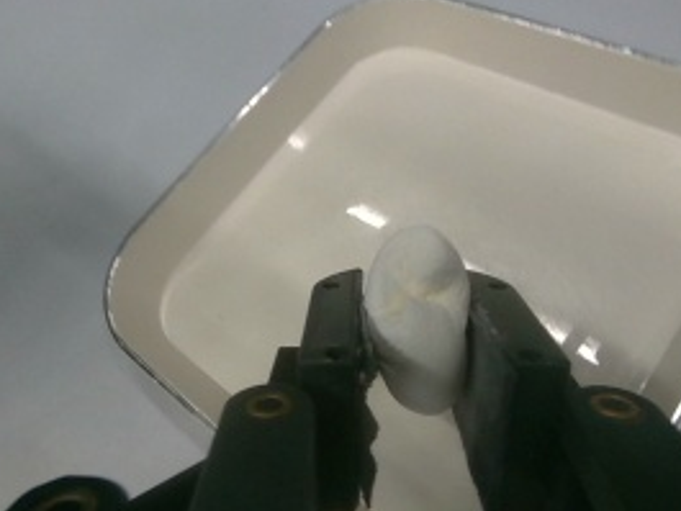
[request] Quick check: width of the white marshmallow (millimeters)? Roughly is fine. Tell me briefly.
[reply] The white marshmallow: about 16 mm.
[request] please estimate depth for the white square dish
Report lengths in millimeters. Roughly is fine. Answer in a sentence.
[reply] It's roughly 171 mm from the lens.
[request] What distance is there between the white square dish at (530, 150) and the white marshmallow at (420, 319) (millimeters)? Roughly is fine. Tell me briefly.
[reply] Straight line: 106 mm.
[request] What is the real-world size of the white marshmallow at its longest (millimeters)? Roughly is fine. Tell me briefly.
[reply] About 31 mm.
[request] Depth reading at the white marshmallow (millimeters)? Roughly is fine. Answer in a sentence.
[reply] The white marshmallow sits about 87 mm away.
